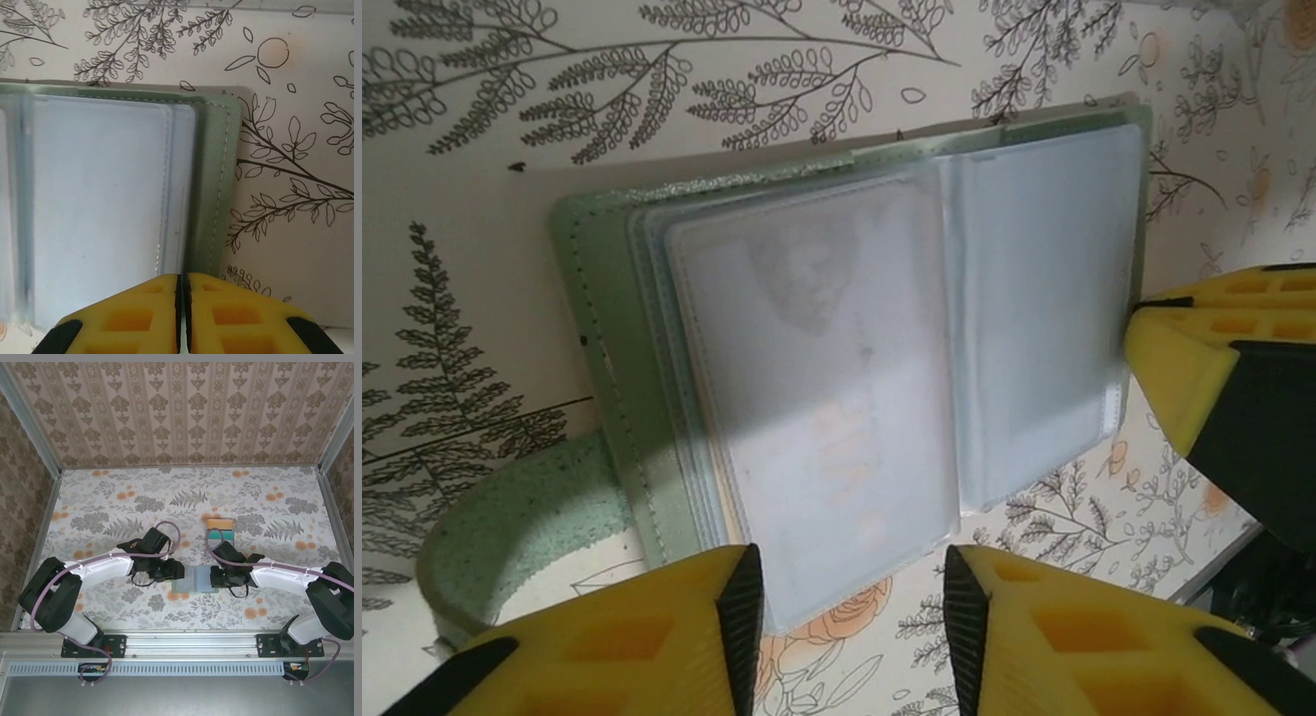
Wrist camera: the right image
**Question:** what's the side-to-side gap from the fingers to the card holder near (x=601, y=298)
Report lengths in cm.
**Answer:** 4.3 centimetres left

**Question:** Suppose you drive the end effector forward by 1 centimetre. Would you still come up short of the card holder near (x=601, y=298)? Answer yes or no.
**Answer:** Yes

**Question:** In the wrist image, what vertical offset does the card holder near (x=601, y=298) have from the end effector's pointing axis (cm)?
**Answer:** 3.8 centimetres up

